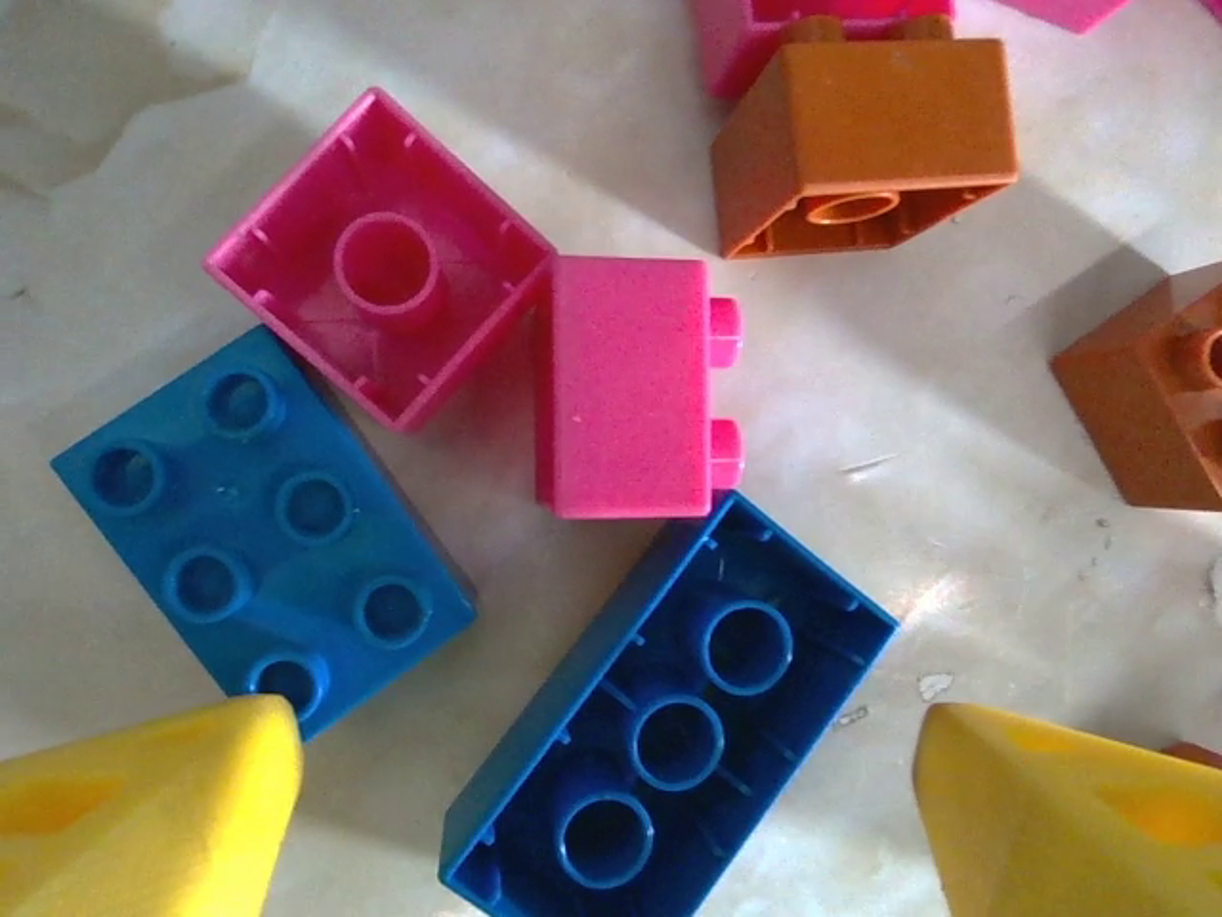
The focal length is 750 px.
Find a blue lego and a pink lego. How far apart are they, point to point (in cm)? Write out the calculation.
Blue lego: pixel (235, 495), depth ~ 9.4 cm
Pink lego: pixel (388, 266), depth ~ 9.9 cm
Gap across the image ~ 3.5 cm
Depth gap = 9.9 - 9.4 = 0.5 cm
Distance = sqrt(gap across the image**2 + depth gap**2) = sqrt(3.5**2 + 0.5**2) = 3.5 cm
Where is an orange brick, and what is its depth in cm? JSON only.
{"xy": [1138, 381], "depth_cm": 11.9}
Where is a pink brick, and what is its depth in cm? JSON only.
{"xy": [749, 37], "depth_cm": 10.2}
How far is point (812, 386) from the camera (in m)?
0.127
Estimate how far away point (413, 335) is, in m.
0.104
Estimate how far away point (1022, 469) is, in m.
0.133
